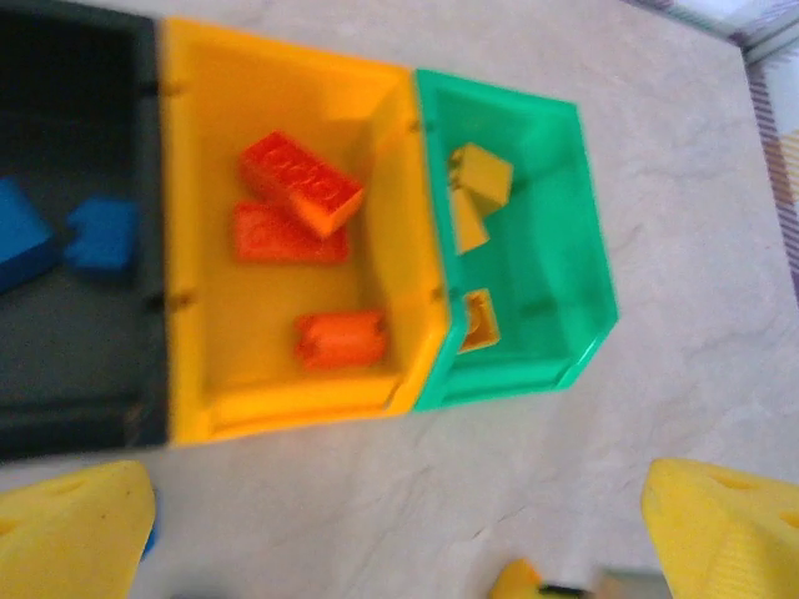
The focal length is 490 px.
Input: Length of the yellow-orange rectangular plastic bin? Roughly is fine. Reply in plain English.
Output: Measured end to end, the yellow-orange rectangular plastic bin is approximately 181 millimeters.
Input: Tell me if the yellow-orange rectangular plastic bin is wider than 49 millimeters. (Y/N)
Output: Y
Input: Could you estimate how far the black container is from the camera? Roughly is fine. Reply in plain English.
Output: The estimated depth of the black container from the camera is 235 millimeters.
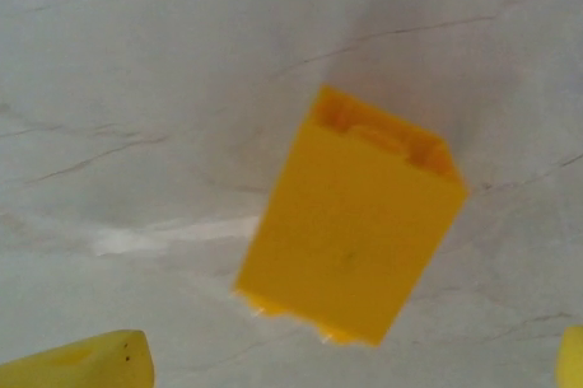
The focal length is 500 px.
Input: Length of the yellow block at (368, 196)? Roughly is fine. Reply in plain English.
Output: Measured end to end, the yellow block at (368, 196) is approximately 48 millimeters.
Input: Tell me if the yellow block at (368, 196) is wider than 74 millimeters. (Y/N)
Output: N
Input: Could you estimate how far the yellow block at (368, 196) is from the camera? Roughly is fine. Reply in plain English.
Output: The estimated depth of the yellow block at (368, 196) from the camera is 91 millimeters.
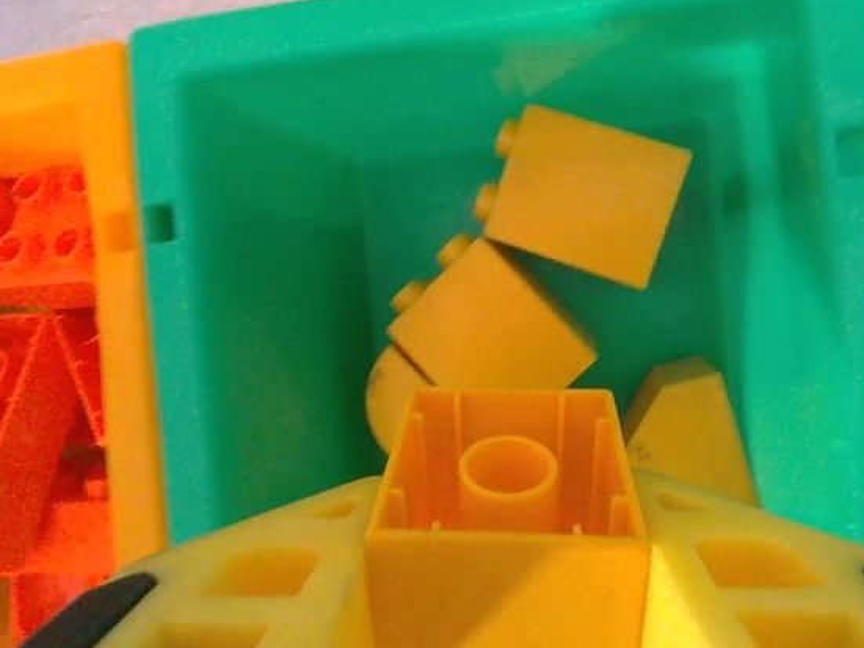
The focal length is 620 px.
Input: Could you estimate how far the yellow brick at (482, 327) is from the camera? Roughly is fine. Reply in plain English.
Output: The estimated depth of the yellow brick at (482, 327) from the camera is 140 millimeters.
